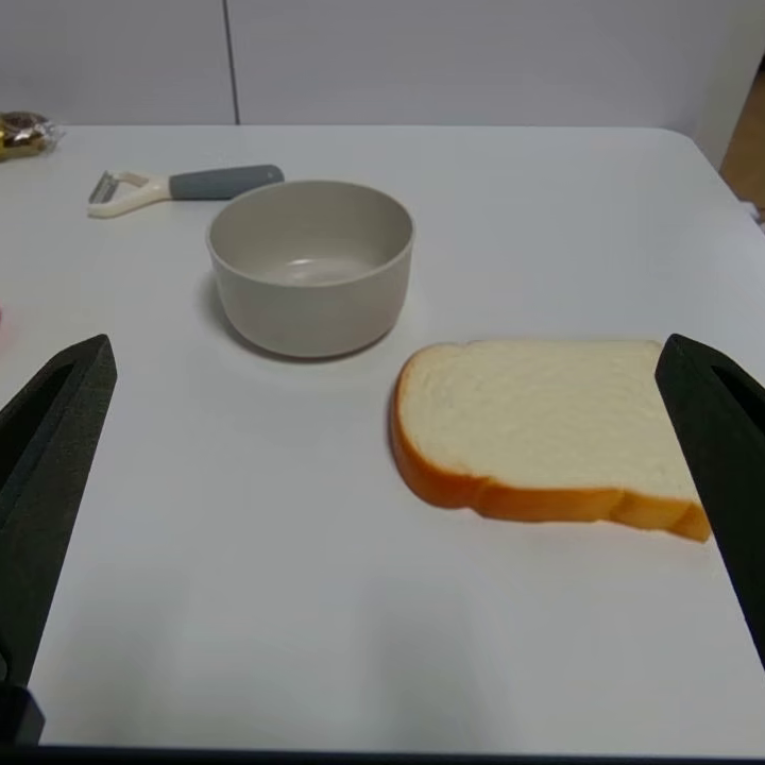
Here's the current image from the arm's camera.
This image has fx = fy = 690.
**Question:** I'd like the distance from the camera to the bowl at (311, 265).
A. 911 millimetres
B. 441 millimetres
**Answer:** B

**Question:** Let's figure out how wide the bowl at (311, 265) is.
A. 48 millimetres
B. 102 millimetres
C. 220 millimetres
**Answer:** B

